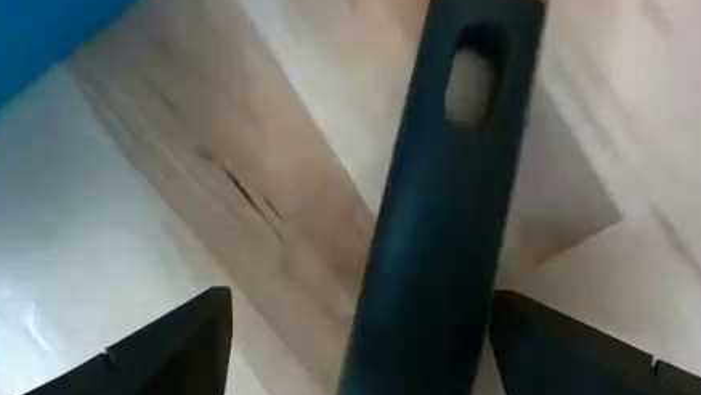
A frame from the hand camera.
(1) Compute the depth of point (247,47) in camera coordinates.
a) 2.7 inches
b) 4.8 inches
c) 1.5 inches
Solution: b) 4.8 inches
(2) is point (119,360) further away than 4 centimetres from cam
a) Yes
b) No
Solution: a) Yes
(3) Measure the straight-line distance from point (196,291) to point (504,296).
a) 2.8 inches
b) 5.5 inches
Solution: a) 2.8 inches
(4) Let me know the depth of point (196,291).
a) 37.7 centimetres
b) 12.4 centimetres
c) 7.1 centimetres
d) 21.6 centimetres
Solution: b) 12.4 centimetres
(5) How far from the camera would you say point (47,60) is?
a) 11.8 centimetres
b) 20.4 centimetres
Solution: a) 11.8 centimetres
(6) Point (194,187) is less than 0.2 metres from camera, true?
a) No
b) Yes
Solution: b) Yes
